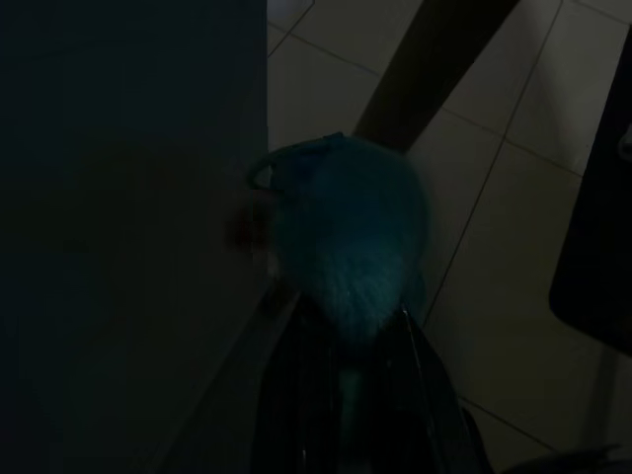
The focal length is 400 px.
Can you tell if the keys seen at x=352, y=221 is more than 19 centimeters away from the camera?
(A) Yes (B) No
(B)
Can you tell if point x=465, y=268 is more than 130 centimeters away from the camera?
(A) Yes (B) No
(B)
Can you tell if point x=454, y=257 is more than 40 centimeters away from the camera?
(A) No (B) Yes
(B)
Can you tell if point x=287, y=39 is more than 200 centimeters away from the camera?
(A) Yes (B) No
(B)
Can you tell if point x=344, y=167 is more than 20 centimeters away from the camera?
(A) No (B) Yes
(A)
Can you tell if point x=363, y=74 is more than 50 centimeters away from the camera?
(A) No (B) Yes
(B)
